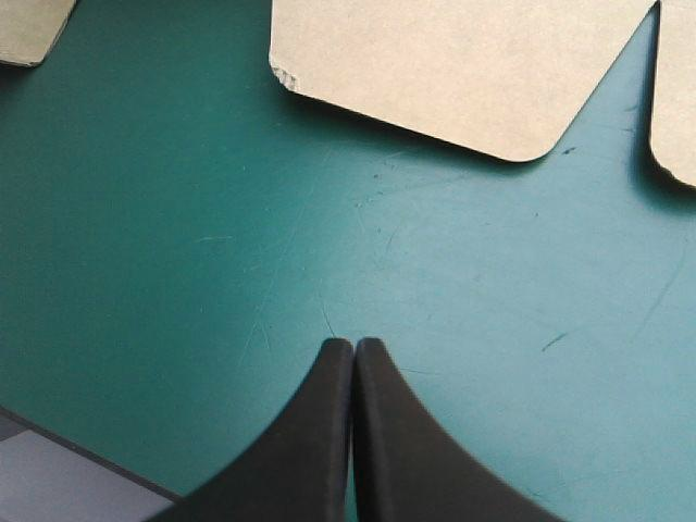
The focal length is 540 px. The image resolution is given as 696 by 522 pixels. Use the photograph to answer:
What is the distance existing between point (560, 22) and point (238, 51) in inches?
5.67

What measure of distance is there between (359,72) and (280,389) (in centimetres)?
13.6

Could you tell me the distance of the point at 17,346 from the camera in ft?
0.71

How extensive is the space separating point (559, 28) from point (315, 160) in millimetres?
118

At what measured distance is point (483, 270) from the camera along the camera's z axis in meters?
0.21

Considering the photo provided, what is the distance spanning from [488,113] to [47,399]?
0.686 feet

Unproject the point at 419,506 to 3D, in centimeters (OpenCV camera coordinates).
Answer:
(0.8, 3.1, 6.2)

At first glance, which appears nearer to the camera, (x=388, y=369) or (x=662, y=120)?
(x=388, y=369)

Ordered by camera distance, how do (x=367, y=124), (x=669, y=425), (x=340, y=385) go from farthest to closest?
(x=367, y=124) > (x=669, y=425) > (x=340, y=385)

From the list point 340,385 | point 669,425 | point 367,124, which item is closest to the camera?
point 340,385

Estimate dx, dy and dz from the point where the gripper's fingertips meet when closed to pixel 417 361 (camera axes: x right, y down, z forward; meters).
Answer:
(0.025, 0.015, 0.078)

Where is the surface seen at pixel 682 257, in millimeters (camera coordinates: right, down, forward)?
(126, 8, 203)

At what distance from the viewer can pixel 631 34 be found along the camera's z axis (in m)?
0.23

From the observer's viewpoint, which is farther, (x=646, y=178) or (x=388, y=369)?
(x=646, y=178)

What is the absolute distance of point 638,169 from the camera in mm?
216

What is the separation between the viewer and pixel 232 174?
23.3cm

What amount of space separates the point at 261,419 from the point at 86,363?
7.4 centimetres

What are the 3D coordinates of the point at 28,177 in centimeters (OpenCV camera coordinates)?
(-14.2, -2.6, 24.2)

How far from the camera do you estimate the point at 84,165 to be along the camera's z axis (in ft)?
0.79

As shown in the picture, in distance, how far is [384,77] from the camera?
0.23 m

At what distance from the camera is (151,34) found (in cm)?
26.2

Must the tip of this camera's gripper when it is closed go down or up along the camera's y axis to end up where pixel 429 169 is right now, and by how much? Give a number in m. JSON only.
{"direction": "up", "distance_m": 0.060}

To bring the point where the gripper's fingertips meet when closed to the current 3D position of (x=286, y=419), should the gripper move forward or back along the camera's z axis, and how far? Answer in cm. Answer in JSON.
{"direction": "back", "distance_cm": 3.8}

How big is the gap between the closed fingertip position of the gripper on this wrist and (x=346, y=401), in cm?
3.1

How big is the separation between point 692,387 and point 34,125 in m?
0.29

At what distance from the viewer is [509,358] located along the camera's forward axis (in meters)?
0.20

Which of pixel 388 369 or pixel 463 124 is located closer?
pixel 388 369
